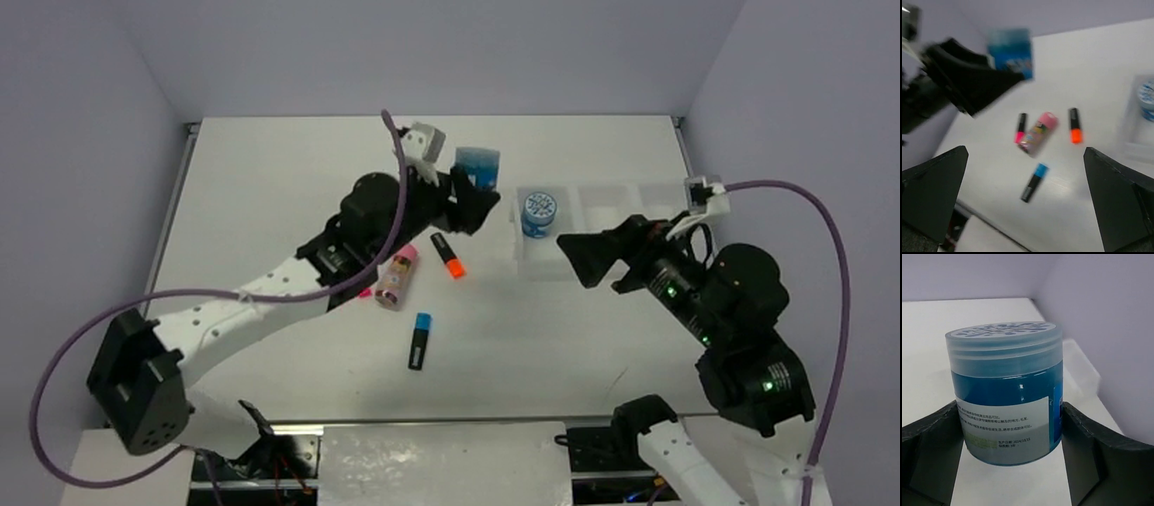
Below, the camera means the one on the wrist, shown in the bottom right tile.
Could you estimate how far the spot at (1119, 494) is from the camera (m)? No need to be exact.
0.06 m
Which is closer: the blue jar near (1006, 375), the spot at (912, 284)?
The blue jar near (1006, 375)
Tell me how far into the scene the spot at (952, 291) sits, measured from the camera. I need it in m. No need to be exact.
0.56 m
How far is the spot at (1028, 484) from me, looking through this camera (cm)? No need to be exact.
42 cm
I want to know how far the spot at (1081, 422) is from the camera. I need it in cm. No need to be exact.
10 cm
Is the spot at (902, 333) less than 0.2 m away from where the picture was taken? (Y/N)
N
